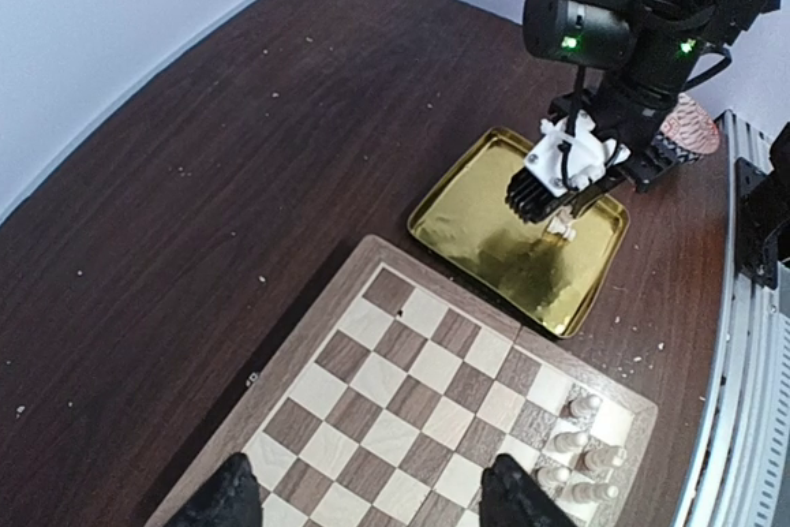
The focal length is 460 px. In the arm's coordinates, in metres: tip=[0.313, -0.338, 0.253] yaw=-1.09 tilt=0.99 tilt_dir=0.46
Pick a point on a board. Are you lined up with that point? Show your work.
Board: pixel (373, 423)
Spot straight below the gripper: (358, 494)
Gap right in the image ≈ 0.009 m
Gap up in the image ≈ 0.048 m
Image right, in the arm's axes = (cos(yaw), sin(yaw)) = (cos(-1.09), sin(-1.09)) = (0.462, -0.887)
Image up, in the arm's axes = (-sin(yaw), cos(yaw)) = (0.887, 0.462)
Move = gap right * image right + gap up * image up = 0.009 * (0.462, -0.887) + 0.048 * (0.887, 0.462) = (0.047, 0.014) m
New position = tip + move = (0.313, -0.338) + (0.047, 0.014) = (0.360, -0.324) m
Distance to move = sqrt(0.047^2 + 0.014^2) = 0.049 m
Lined up (within 0.02 m)? 0.049 >= 0.02, so no
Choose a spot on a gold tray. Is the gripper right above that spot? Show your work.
Gold tray: pixel (549, 275)
Spot straight below the gripper: (358, 494)
Gap right in the image ≈ 0.169 m
Gap up in the image ≈ 0.179 m
Image right, in the arm's axes = (cos(yaw), sin(yaw)) = (cos(-1.09), sin(-1.09)) = (0.462, -0.887)
Image up, in the arm's axes = (-sin(yaw), cos(yaw)) = (0.887, 0.462)
Move = gap right * image right + gap up * image up = 0.169 * (0.462, -0.887) + 0.179 * (0.887, 0.462) = (0.237, -0.067) m
New position = tip + move = (0.313, -0.338) + (0.237, -0.067) = (0.550, -0.405) m
Distance to move = sqrt(0.237^2 + (-0.067)^2) = 0.246 m
Lined up (within 0.02 m)? 0.246 >= 0.02, so no
